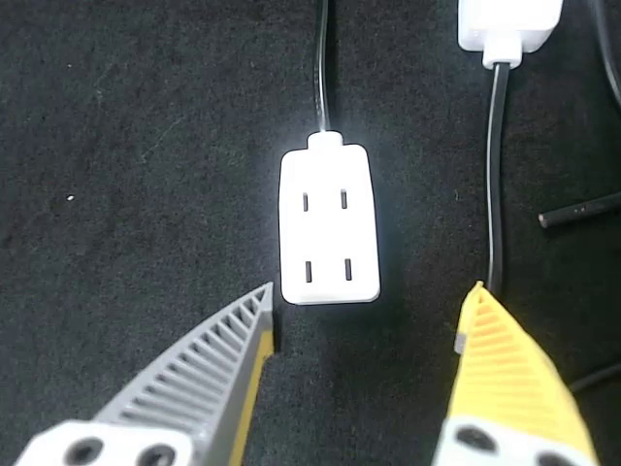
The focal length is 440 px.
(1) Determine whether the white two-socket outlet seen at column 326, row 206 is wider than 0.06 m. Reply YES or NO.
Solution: NO
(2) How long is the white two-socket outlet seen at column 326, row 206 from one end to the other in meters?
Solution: 0.06 m
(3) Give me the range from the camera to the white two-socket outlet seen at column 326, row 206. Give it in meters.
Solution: 0.13 m
